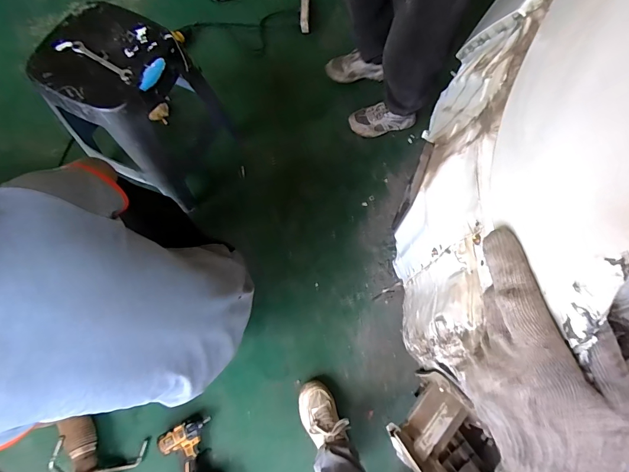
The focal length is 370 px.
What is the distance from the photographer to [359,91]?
4.831 feet

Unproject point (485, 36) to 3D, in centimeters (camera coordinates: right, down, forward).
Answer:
(25.3, -29.5, 52.3)

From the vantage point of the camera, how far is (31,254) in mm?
516

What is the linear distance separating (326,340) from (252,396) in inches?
11.03

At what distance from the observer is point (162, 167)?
1.092 metres

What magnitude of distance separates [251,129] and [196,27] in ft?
1.880

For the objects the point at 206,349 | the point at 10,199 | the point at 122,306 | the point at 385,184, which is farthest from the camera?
the point at 385,184

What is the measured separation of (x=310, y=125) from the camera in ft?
4.555

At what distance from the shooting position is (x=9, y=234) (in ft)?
1.663

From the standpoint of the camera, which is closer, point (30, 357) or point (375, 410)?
point (30, 357)

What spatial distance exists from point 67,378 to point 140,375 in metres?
0.097

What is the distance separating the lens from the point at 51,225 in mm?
529

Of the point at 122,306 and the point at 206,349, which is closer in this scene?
the point at 122,306

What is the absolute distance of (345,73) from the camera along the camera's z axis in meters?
1.430

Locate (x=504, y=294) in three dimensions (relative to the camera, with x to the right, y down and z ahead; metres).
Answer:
(0.116, 0.036, 0.215)

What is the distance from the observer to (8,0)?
1.608 metres

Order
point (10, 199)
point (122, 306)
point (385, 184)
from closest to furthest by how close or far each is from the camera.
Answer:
point (10, 199) → point (122, 306) → point (385, 184)

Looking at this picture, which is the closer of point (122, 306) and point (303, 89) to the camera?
point (122, 306)

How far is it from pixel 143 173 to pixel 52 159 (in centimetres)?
60.6

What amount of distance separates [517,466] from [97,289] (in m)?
0.566

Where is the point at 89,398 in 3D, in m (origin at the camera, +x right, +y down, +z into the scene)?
(-0.344, 0.250, 0.598)

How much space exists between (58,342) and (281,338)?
0.731m

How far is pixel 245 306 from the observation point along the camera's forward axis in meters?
0.852
